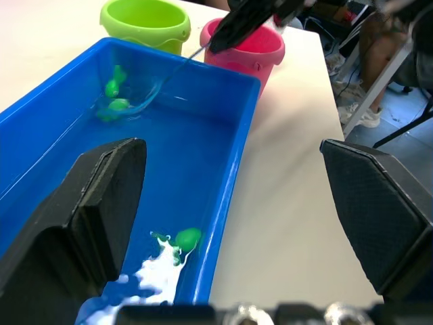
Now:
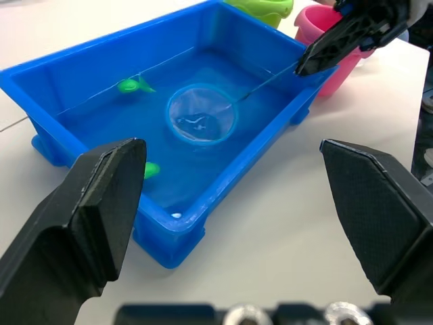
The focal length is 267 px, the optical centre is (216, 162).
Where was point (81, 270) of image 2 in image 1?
on the gripper
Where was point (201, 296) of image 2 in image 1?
out of view
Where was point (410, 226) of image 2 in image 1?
on the gripper
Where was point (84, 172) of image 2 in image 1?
on the gripper
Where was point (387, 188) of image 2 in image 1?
on the gripper
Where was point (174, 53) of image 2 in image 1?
[69, 109]
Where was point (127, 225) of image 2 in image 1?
on the gripper
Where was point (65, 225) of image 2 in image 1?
on the gripper
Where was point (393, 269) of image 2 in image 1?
on the gripper
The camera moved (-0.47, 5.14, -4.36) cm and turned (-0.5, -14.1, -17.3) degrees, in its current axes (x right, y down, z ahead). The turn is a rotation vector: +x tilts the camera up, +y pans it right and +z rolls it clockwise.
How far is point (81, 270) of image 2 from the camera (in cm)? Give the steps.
In image 1: it moves with the camera, so can't triangulate
Depth by eye ≈ 6.1 cm
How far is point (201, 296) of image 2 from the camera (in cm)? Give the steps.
In image 1: out of view, so can't triangulate
Depth by eye ≈ 20.3 cm
